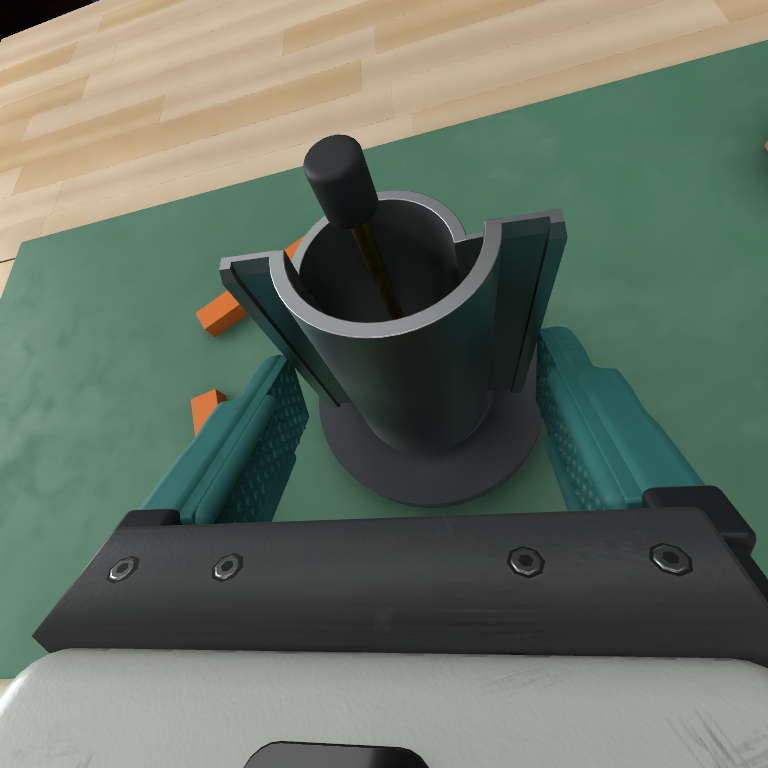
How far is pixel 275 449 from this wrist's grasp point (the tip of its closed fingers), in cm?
5.4

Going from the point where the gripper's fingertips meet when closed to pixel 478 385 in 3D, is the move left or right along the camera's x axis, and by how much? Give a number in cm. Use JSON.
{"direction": "right", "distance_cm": 2.1}

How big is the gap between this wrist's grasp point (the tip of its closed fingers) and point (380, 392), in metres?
0.036

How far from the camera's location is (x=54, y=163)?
1.438 feet

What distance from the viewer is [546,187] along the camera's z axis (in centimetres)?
26.3

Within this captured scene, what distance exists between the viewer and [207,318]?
0.904 feet

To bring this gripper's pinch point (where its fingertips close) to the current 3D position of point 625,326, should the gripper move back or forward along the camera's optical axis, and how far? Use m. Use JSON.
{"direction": "forward", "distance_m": 0.065}

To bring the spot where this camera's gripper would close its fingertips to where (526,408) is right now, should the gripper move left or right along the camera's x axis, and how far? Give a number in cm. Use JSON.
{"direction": "right", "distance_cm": 5.6}

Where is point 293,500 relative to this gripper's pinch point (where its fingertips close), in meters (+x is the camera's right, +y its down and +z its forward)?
(-0.058, 0.064, 0.072)

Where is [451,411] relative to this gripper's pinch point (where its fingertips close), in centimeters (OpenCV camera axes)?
(1.2, 1.2, -1.2)

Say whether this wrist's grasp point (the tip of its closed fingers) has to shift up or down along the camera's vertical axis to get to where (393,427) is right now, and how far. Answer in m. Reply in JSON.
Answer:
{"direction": "down", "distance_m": 0.018}

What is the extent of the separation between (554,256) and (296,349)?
0.280ft

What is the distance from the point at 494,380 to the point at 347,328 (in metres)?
0.097

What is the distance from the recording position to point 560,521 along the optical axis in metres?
0.062

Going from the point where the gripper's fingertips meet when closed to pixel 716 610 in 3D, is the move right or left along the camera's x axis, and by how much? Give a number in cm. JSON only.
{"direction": "right", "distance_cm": 2.7}

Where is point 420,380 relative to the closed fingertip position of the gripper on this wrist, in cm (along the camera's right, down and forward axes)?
(-0.1, 0.2, -4.1)

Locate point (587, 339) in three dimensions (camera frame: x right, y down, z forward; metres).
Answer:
(0.105, -0.023, 0.220)

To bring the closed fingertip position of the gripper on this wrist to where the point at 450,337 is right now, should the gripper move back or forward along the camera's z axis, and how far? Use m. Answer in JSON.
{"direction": "back", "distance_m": 0.055}

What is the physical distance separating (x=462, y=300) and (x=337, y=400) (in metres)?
0.110

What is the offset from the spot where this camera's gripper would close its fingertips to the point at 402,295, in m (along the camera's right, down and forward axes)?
(-0.003, -0.036, 0.031)
